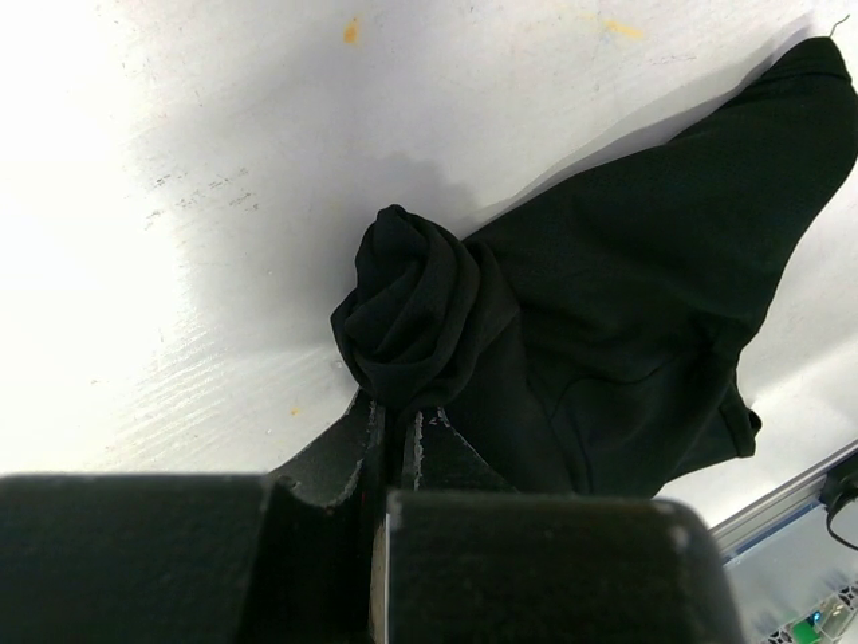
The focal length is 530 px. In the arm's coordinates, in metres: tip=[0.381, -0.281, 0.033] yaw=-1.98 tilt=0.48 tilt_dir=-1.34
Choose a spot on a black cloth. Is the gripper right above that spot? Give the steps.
Black cloth: pixel (577, 334)
Going straight down, the gripper lands at: (383, 347)
Gap right in the image: about 0.066 m
Gap up in the image: about -0.005 m (measured parallel to the ground, though from here the point appears above the landing spot)
Image right, in the arm's axes = (cos(yaw), sin(yaw)) = (cos(-1.98), sin(-1.98)) = (-0.398, -0.917)
Image up, in the arm's axes = (-sin(yaw), cos(yaw)) = (0.917, -0.398)
Move = gap right * image right + gap up * image up = 0.066 * (-0.398, -0.917) + (-0.005) * (0.917, -0.398) = (-0.031, -0.059) m
New position = tip + move = (0.381, -0.281) + (-0.031, -0.059) = (0.350, -0.340) m
Length of the move = sqrt((-0.031)^2 + (-0.059)^2) = 0.067 m
Lined up (within 0.02 m)? 0.067 >= 0.02, so no
